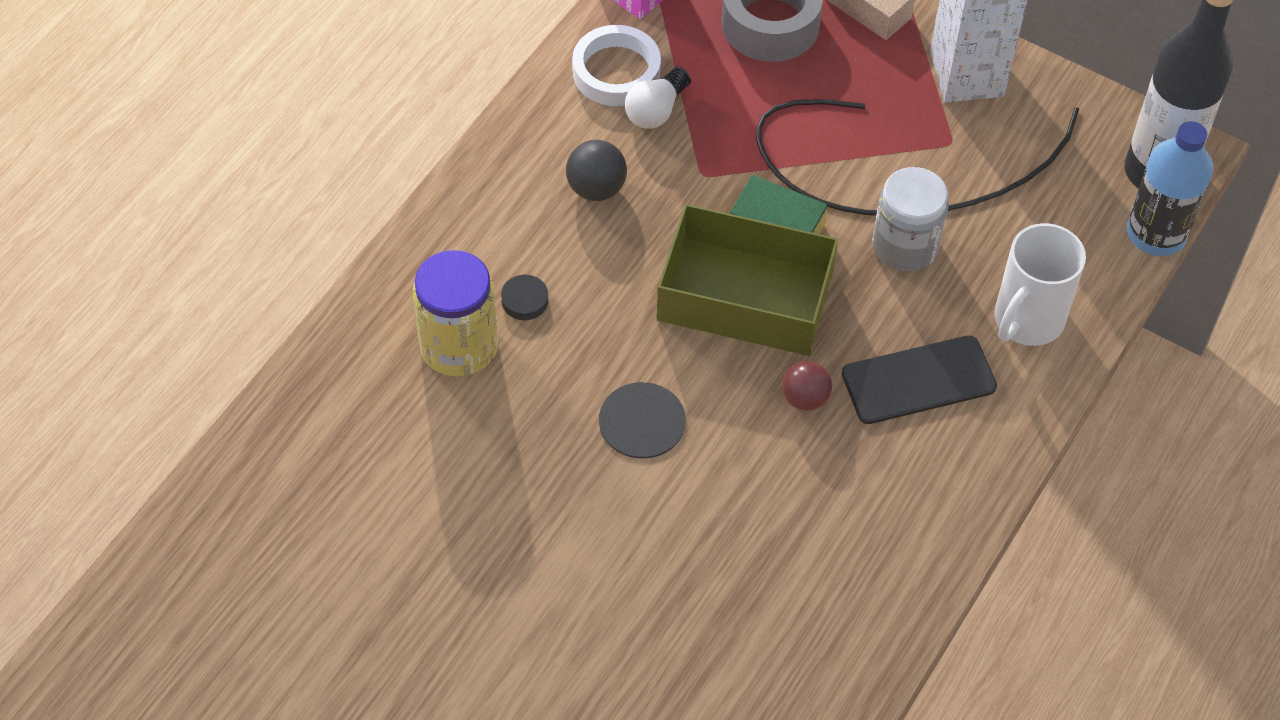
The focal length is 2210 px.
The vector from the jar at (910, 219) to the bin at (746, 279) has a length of 0.2 meters.
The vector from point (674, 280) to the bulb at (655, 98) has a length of 0.2 meters.
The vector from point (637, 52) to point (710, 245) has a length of 0.3 meters.
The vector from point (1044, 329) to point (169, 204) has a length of 1.6 meters.
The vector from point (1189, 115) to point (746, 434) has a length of 0.6 meters.
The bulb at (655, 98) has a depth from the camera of 2.4 meters.
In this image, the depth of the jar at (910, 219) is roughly 2.3 meters.
